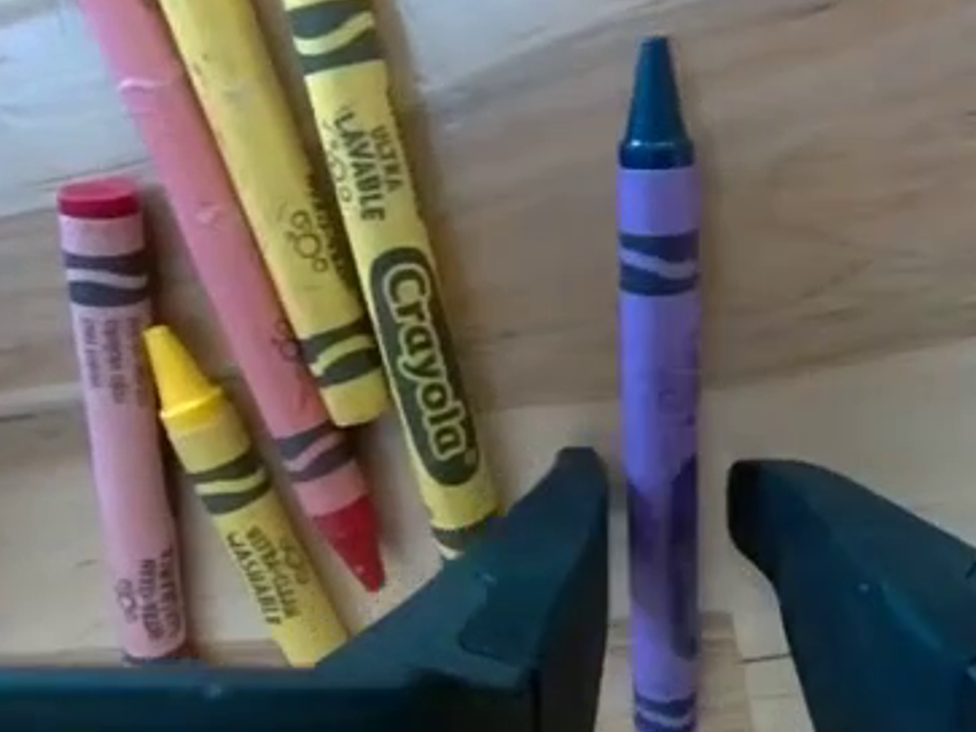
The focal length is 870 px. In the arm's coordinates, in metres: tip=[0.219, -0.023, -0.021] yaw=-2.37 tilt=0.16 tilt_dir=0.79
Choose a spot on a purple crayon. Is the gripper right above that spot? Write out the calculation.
Purple crayon: pixel (660, 361)
Going straight down, the gripper lands at: (702, 492)
Gap right in the picture ≈ -0.004 m
Gap up in the picture ≈ 0.022 m
Picture right, in the arm's axes = (cos(yaw), sin(yaw)) = (cos(-2.37), sin(-2.37)) = (-0.717, -0.697)
Picture up, in the arm's axes = (-sin(yaw), cos(yaw)) = (0.697, -0.717)
Move = gap right × picture right + gap up × picture up = -0.004 × (-0.717, -0.697) + 0.022 × (0.697, -0.717) = (0.018, -0.013) m
Target = tip + move = (0.219, -0.023) + (0.018, -0.013) = (0.237, -0.036) m
Length of the move = √(0.018² + (-0.013)²) = 0.022 m
Lined up (within 0.02 m)? 0.022 ≥ 0.02, so no
